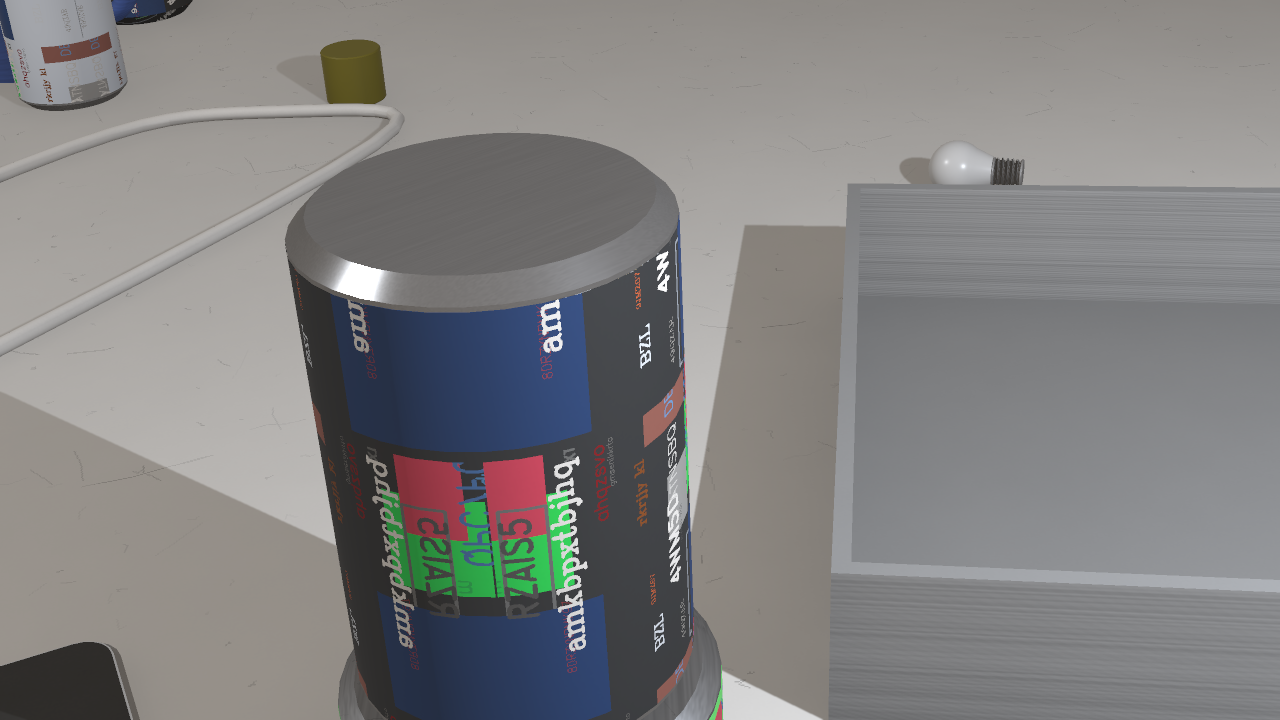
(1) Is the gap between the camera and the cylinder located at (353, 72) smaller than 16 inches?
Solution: Nope
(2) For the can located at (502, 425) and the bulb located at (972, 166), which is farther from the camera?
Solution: The bulb
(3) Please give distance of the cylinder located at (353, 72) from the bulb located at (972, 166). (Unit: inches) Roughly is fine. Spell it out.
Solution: Twelve inches
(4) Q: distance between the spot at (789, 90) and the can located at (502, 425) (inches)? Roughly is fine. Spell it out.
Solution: Twenty inches
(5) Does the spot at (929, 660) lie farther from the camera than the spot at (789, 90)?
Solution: Nope
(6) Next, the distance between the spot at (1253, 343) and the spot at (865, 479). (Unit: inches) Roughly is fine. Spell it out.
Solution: Six inches
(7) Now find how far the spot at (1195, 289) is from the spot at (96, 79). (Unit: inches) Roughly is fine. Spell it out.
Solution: Twenty-one inches
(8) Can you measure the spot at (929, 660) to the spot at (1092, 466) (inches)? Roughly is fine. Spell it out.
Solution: Five inches
